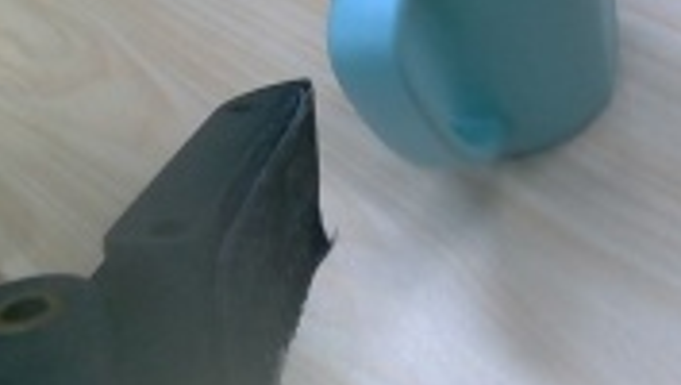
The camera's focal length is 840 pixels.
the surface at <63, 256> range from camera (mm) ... 298
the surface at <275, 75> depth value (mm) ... 311
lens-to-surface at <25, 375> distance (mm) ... 64
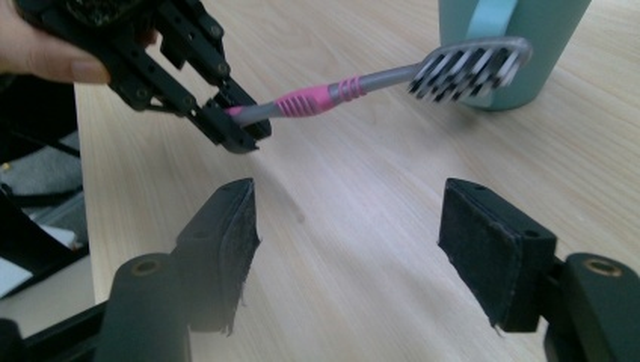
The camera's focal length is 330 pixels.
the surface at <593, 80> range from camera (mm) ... 225
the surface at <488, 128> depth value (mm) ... 225
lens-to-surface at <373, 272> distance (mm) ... 191
